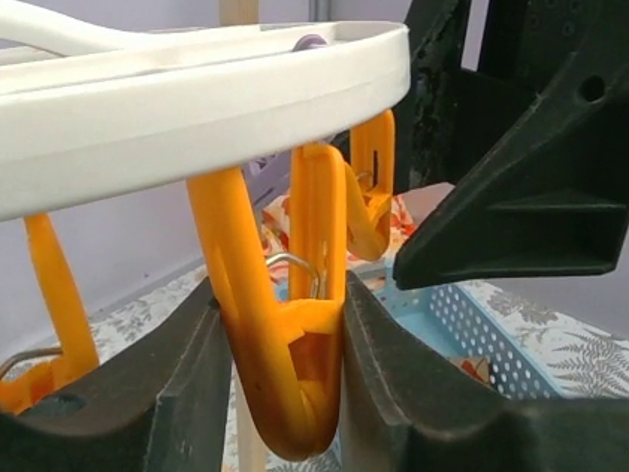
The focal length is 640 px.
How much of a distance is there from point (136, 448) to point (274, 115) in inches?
2.65

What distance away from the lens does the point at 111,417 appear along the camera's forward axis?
67 mm

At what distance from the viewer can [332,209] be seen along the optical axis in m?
0.13

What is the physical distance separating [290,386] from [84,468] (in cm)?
7.4

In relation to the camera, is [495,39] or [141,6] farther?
[141,6]

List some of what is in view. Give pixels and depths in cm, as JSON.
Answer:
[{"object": "orange peg", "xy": [293, 347], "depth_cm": 12.0}]

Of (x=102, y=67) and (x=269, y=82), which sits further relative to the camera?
(x=102, y=67)

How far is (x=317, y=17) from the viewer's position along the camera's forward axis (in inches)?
39.13

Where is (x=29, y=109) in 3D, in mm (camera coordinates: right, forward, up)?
(-40, 87, 18)

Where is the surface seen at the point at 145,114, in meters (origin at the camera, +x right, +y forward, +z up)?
(-0.026, 0.096, 0.018)

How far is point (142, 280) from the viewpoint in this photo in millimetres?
904

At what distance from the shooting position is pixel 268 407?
120mm

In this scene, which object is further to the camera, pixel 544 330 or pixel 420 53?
pixel 544 330

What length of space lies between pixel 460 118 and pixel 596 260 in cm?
8.1

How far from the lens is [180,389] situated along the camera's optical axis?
7.9cm

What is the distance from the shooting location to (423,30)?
24.4 cm

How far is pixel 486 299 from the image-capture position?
882 millimetres

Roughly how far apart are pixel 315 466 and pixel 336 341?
550mm
